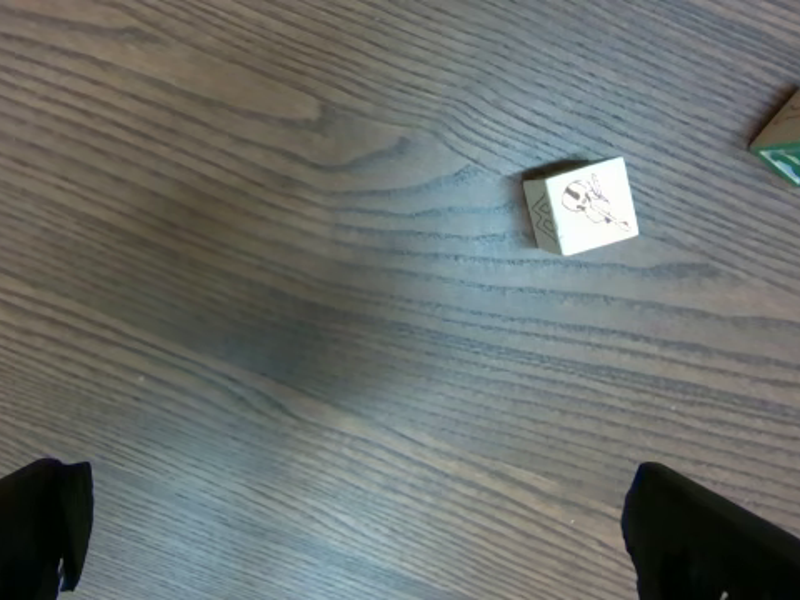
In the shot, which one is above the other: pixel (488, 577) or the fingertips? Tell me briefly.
In the shot, the fingertips are above pixel (488, 577).
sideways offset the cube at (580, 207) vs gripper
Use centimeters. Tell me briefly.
Something like 9.2 centimetres to the right.
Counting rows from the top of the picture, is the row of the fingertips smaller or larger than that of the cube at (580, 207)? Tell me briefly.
The row number is larger for the fingertips.
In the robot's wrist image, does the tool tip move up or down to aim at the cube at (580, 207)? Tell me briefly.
Up from the camera's view.
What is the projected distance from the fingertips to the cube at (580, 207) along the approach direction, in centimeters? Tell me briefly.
12.7 centimetres along the approach axis.
